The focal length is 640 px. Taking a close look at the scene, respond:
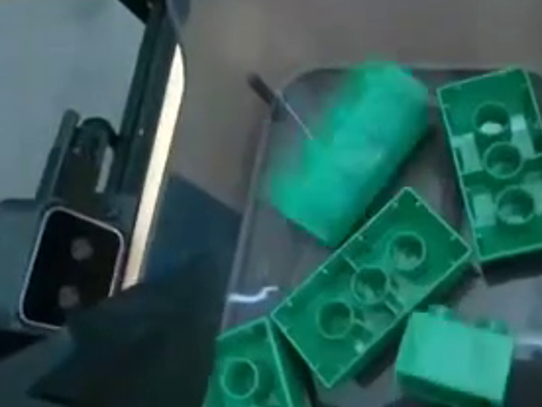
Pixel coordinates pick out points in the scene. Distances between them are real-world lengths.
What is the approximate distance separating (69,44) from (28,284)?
1.290 meters

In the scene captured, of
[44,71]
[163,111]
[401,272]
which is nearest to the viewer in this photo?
[401,272]

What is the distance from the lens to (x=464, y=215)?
0.222 metres

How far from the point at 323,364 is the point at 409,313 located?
0.107ft

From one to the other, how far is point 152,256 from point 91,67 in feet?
4.084

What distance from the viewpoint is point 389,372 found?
219 mm

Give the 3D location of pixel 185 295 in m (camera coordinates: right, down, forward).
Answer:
(-0.011, 0.012, 0.086)

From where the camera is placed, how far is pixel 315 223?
0.729ft

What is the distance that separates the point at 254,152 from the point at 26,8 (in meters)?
1.421

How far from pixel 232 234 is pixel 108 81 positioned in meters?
1.163

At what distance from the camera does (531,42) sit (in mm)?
217

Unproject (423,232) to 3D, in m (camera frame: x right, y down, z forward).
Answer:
(0.052, 0.010, 0.211)

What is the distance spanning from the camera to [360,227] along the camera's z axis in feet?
0.756

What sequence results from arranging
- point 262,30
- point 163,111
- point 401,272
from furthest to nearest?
point 163,111, point 262,30, point 401,272

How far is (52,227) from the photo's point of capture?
236 millimetres

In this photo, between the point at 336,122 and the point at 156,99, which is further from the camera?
the point at 156,99

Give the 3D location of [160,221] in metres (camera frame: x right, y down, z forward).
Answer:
(-0.035, 0.005, 0.211)

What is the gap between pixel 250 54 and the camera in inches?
9.59

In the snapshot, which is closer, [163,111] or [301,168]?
[301,168]

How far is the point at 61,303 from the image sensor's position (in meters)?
0.240

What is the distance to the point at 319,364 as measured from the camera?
20.9 cm
